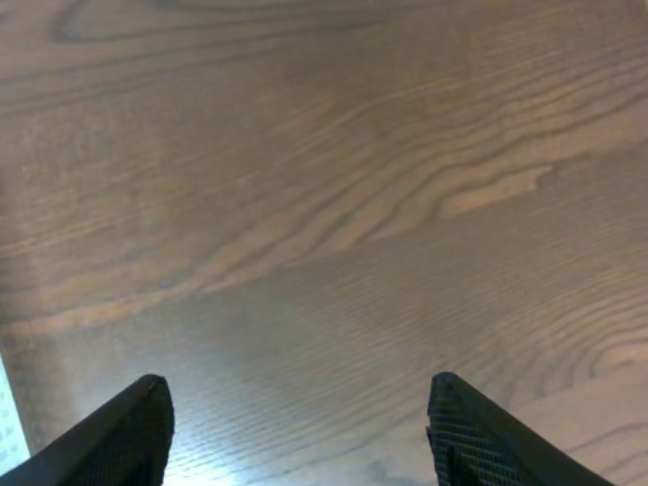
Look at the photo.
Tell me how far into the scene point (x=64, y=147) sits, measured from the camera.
~382mm
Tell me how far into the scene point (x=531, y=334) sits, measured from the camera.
~430mm
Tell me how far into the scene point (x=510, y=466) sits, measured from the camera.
~63mm
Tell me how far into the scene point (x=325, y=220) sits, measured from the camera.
~411mm
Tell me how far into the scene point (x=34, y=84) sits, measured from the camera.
~383mm
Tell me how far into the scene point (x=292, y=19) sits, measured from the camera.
~423mm
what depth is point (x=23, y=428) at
~358mm
